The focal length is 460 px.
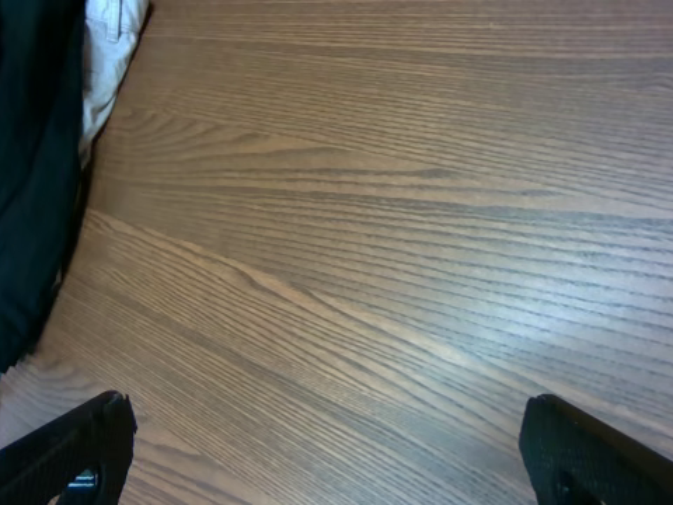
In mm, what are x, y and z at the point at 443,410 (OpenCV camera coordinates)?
(73, 108, 312)

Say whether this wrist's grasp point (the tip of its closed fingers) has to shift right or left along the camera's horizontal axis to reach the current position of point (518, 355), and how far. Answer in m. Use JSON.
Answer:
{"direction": "right", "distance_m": 0.121}

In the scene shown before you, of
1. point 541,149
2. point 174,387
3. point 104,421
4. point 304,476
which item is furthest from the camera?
point 174,387

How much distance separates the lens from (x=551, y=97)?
0.322 metres

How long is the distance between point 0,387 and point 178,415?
27.2 centimetres

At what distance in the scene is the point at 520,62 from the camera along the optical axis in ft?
1.103

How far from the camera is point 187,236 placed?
438 mm

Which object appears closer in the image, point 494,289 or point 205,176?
point 494,289

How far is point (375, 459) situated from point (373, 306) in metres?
0.109

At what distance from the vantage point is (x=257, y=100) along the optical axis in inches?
17.12

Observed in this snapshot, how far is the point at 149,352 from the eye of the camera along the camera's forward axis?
431 millimetres

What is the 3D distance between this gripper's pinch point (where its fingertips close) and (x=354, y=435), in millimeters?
260

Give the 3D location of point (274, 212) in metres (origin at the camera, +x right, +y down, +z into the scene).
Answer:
(-0.055, -0.035, 0.402)

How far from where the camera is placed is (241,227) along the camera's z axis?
413mm

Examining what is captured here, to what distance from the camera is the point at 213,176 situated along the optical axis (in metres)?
0.439

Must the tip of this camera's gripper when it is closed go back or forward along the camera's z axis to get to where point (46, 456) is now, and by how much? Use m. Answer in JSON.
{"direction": "back", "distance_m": 0.029}

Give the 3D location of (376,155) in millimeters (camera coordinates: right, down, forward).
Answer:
(32, -79, 371)

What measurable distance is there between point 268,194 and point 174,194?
11.4 cm

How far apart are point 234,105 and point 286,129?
0.234 ft

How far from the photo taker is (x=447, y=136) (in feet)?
1.144

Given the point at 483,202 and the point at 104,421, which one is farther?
the point at 483,202

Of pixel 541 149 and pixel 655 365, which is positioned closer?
pixel 655 365

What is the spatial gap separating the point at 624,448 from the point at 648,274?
0.845 ft

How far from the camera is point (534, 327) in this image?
0.982ft

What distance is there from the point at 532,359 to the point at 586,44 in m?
0.222

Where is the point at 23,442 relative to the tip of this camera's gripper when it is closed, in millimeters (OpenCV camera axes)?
(-45, -5, -27)

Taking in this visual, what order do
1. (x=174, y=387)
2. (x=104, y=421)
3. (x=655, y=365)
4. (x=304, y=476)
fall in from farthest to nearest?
(x=174, y=387) > (x=304, y=476) > (x=655, y=365) > (x=104, y=421)
